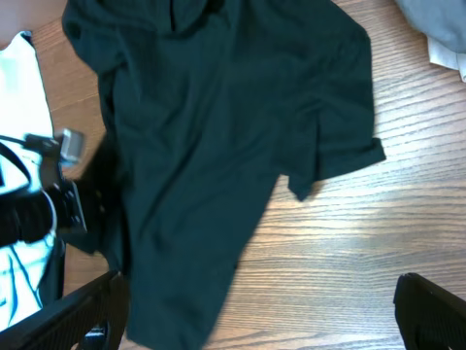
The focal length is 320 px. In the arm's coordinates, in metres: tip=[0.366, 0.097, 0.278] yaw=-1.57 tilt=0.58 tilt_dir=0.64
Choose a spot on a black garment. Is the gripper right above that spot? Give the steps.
Black garment: at (235, 77)
Spot straight below the gripper: (352, 210)
Gap right in the picture ≈ -0.149 m
Gap up in the picture ≈ 0.169 m
Picture right, in the arm's axes = (cos(yaw), sin(yaw)) = (cos(-1.57), sin(-1.57)) = (0.001, -1.000)
Picture up, in the arm's axes = (-sin(yaw), cos(yaw)) = (1.000, 0.001)
Move = gap right · picture right + gap up · picture up = -0.149 · (0.001, -1.000) + 0.169 · (1.000, 0.001) = (0.169, 0.149) m
New position = tip + move = (0.366, 0.097) + (0.169, 0.149) = (0.535, 0.246) m
Length of the move = √(0.169² + 0.149²) = 0.225 m
Lined up (within 0.02 m)? 0.225 ≥ 0.02, so no
